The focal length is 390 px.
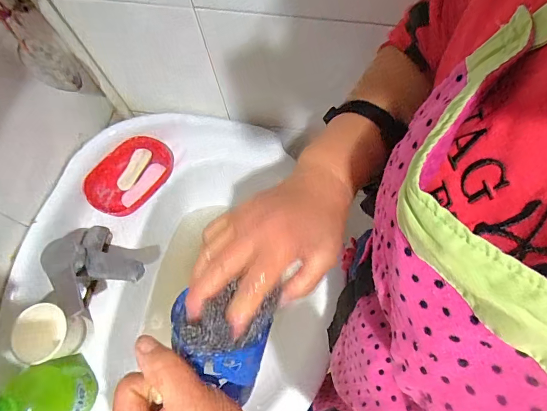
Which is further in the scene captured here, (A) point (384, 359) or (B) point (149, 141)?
(B) point (149, 141)

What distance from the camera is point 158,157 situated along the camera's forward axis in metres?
0.683

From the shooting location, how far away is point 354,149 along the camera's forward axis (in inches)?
12.55

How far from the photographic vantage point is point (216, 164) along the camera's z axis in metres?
0.692

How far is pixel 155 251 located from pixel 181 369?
0.461 m

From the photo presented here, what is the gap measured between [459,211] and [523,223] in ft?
0.110

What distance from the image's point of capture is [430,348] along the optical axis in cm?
18.6

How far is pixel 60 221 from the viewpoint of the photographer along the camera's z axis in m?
0.631

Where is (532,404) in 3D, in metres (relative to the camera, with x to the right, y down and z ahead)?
(0.103, 0.079, 0.149)

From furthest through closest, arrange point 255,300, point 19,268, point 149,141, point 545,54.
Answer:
point 149,141 → point 19,268 → point 255,300 → point 545,54

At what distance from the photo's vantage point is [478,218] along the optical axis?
0.626 feet

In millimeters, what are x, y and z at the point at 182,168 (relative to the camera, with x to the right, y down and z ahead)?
(-156, -64, 679)

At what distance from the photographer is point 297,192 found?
11.86 inches

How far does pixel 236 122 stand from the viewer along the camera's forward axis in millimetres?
693

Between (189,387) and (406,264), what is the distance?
0.501 feet

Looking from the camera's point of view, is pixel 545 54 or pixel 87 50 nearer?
pixel 545 54

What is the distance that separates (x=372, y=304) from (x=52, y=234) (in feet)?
1.667

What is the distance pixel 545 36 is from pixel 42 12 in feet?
1.887

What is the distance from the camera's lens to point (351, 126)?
0.335 metres

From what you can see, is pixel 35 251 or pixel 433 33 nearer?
pixel 433 33

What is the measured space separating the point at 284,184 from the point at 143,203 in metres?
0.410

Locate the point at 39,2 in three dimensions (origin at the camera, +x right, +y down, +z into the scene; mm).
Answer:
(-297, -258, 509)

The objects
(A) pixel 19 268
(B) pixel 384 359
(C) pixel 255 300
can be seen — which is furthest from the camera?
(A) pixel 19 268
